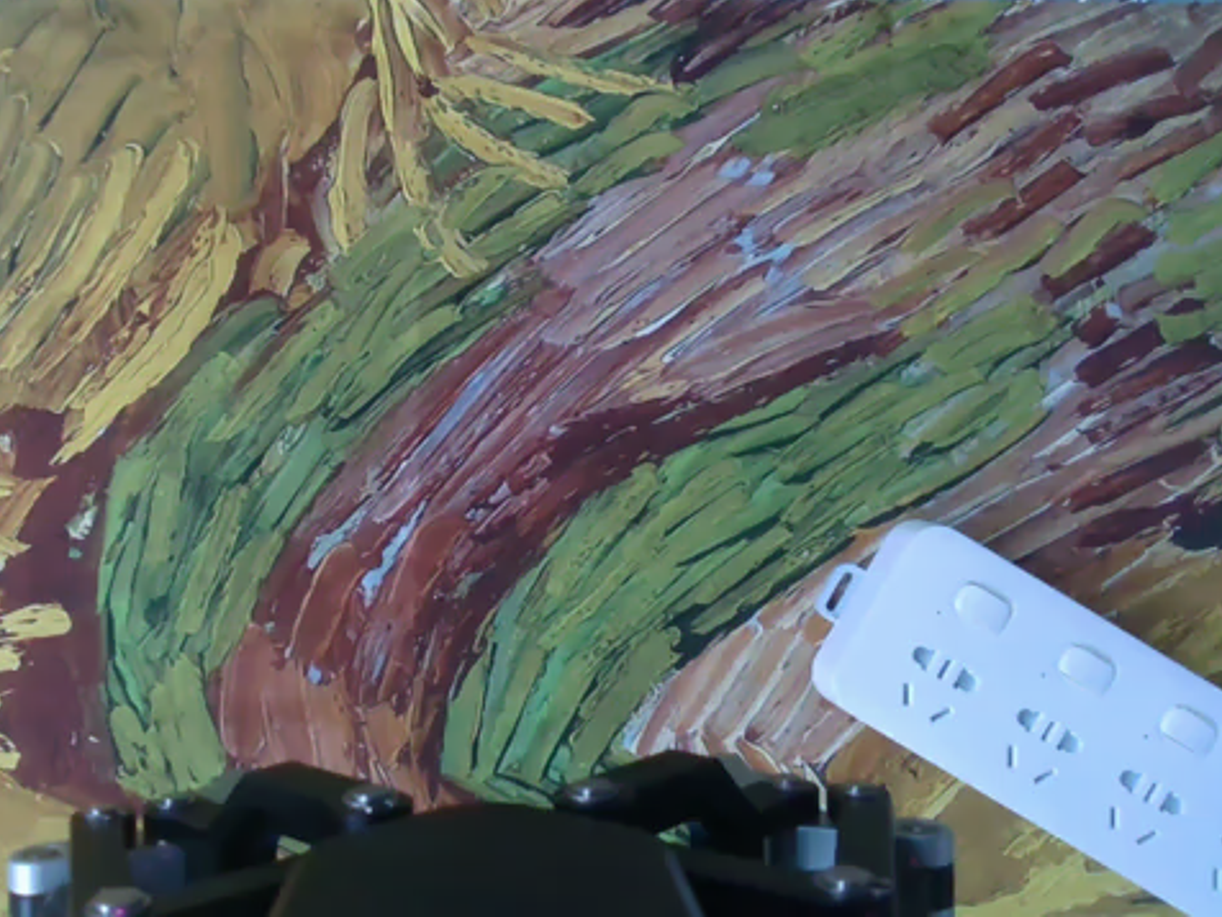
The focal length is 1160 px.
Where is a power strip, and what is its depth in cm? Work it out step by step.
Position in the image: (994, 676)
Endpoints: (1028, 818), (1135, 639)
Span in the image = √((1135 - 1028)² + (818 - 639)²) = 209 px
Actual span ≈ 7.0 cm
Depth = focal length · actual span / span in the image = 1160 · 7.0 / 209 = 38.9 cm
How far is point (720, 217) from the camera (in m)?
0.417
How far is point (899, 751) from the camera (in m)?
0.421
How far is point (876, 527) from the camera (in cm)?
42.0
